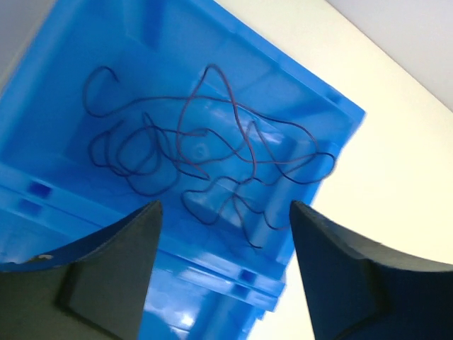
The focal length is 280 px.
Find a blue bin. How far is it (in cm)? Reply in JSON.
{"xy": [134, 49], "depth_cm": 26.0}
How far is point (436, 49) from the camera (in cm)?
30.9
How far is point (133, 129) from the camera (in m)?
0.266
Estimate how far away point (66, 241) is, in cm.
25.6
